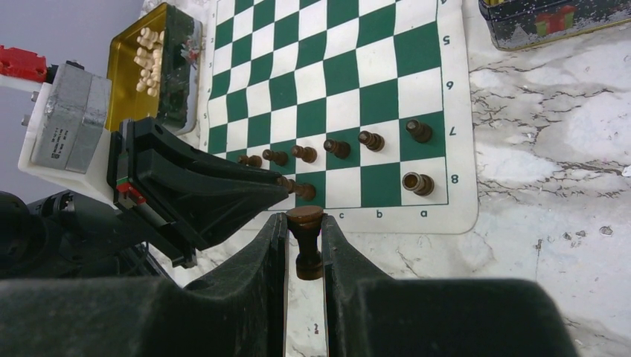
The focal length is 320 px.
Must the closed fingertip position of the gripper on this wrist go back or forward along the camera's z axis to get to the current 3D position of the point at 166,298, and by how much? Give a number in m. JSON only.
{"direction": "back", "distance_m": 0.115}

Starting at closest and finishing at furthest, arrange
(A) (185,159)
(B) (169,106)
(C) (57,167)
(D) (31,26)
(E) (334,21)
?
(C) (57,167) → (A) (185,159) → (E) (334,21) → (B) (169,106) → (D) (31,26)

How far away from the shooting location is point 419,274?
25.1 cm

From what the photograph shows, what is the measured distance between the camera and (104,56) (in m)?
0.630

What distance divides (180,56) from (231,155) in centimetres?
16.6

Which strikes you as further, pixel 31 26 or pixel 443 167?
pixel 31 26

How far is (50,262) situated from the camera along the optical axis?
215 mm

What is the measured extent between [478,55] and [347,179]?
0.144m

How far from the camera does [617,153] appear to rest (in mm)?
192

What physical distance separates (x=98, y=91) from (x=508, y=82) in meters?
0.260

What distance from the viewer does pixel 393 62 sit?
283 millimetres

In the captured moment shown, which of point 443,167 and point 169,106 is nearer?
point 443,167

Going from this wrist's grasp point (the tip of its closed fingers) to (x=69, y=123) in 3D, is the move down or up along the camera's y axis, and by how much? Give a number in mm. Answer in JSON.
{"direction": "up", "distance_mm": 46}

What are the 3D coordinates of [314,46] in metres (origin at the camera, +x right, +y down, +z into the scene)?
(-0.003, -0.140, 0.338)

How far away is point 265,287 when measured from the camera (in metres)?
0.074

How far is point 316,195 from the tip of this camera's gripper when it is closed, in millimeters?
165

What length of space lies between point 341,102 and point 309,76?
0.170 feet

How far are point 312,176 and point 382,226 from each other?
87 mm

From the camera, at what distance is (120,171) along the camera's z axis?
19.5cm

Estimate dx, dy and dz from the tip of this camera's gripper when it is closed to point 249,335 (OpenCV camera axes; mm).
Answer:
(-7, 9, -91)

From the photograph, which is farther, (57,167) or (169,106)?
(169,106)

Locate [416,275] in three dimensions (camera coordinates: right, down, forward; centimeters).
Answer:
(7.8, 7.5, 25.2)

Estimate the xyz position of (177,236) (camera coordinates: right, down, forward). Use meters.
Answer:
(-0.107, 0.043, 0.247)

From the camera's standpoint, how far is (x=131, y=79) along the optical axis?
0.541 m

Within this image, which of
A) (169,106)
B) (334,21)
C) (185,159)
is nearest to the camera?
(185,159)

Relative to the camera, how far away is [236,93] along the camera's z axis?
0.400 m

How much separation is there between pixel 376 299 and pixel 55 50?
762 millimetres
